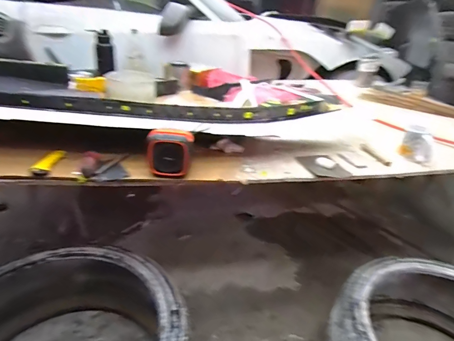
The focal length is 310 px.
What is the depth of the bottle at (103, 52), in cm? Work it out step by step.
Opposite edges: (103, 29), (105, 73)
True size ≈ 21.4 cm
Size in pixels = √((105 − 103)² + (73 − 29)²) = 44 px
Distance from the camera = focal length × true size / size in pixels = 310 × 21.4 / 44 = 150.8 cm
